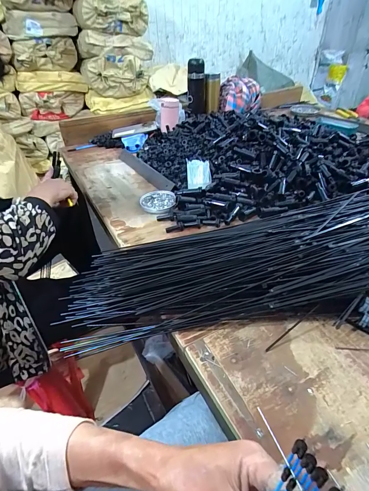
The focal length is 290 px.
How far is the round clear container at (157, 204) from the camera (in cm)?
69.6
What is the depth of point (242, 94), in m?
1.17
